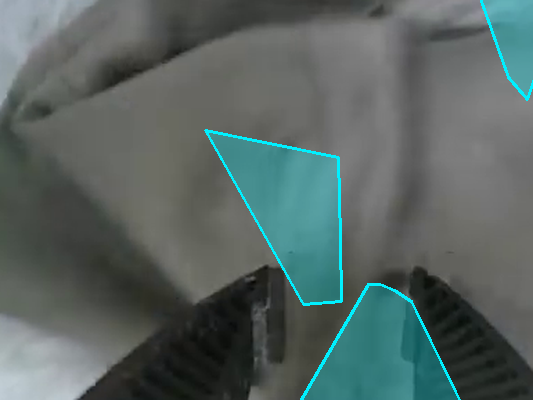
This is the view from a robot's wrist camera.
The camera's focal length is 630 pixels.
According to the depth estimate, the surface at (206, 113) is 13.3 centimeters from the camera.
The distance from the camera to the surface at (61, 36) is 13.5 centimeters.
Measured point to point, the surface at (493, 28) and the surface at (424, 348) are 6.5 centimeters apart.
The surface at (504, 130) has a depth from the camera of 12.7 centimeters.
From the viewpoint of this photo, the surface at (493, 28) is 12.2 centimeters away.
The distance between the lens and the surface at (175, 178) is 13.9 centimeters.
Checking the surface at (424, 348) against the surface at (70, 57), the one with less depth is the surface at (424, 348).
